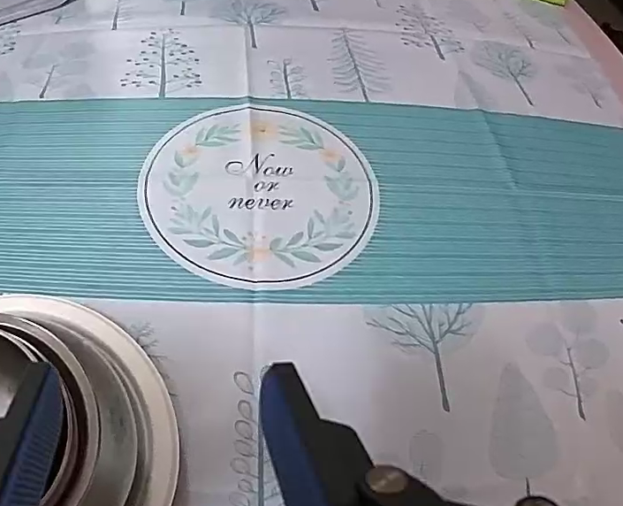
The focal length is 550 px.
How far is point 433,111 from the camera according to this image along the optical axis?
54.8cm

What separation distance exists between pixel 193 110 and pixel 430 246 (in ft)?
0.84

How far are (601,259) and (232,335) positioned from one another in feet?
1.16

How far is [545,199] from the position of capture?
1.632 feet

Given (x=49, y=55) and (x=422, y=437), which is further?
(x=49, y=55)

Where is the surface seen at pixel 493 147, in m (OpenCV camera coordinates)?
(0.191, -0.103, 0.528)

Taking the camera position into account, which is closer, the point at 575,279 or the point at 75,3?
the point at 575,279

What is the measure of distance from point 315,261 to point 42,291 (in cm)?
21.0

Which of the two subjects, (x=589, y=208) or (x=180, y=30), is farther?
(x=180, y=30)

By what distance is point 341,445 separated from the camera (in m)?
0.10

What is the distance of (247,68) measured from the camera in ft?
1.80

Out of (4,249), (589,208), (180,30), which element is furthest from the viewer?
(180,30)

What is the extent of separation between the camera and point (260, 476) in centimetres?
31.9

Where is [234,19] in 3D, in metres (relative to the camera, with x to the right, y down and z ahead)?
(-0.082, -0.282, 0.608)

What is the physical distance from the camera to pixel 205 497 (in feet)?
1.00

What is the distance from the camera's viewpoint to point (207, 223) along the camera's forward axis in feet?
1.40

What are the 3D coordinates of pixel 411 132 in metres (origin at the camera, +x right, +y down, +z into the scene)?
(0.103, -0.116, 0.523)

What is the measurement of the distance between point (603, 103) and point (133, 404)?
649 mm

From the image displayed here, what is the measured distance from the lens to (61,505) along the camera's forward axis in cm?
23.0

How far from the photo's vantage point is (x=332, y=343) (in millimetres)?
380

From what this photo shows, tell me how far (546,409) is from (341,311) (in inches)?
7.03

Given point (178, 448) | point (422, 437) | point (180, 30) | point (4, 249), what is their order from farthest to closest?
point (180, 30) > point (4, 249) > point (422, 437) > point (178, 448)

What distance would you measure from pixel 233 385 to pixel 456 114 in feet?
1.21
